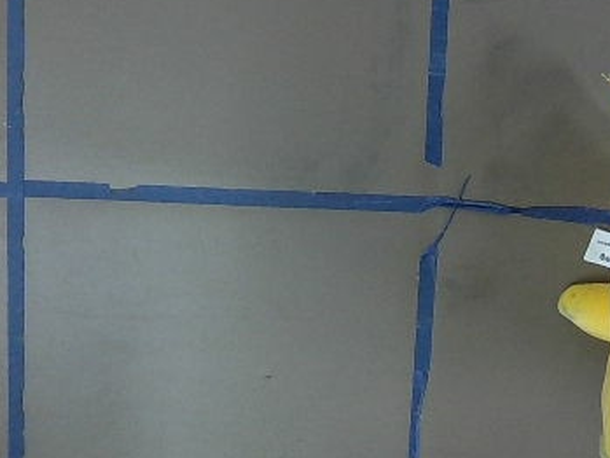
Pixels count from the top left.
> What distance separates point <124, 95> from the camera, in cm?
47.6 cm
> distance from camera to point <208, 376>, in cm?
49.4 cm
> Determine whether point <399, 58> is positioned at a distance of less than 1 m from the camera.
Yes
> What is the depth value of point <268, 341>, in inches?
19.2 in
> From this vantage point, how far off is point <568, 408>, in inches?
18.8 in
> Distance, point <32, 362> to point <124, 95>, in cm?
16.9 cm
